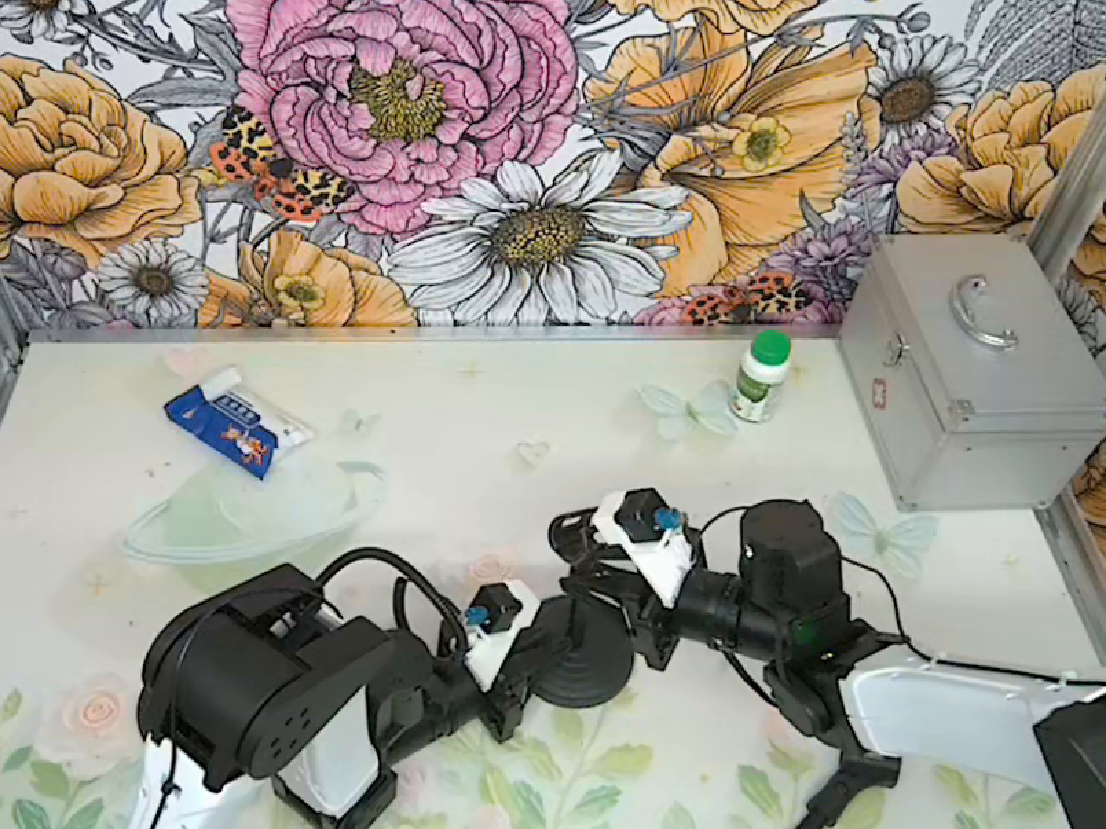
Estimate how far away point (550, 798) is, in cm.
89.1
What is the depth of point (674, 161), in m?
1.096
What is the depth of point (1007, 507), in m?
1.078
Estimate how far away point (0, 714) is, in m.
0.937
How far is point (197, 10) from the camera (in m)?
0.965
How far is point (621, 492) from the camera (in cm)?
77.8
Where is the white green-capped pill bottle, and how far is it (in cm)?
(765, 363), 109.1 cm
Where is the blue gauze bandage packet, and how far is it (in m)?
(253, 435), 1.098 m
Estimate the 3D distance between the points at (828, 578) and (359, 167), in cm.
64.6
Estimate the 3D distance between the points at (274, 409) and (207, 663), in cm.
58.3
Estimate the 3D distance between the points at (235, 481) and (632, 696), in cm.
46.0
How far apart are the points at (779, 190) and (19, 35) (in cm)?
77.6
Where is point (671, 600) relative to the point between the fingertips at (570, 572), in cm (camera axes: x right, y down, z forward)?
7.0, 1.0, -8.1
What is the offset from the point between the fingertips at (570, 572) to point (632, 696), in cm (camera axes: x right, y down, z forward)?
6.3, 12.2, 7.2
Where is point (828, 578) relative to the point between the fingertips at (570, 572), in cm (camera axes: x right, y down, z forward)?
16.1, -1.9, -16.3
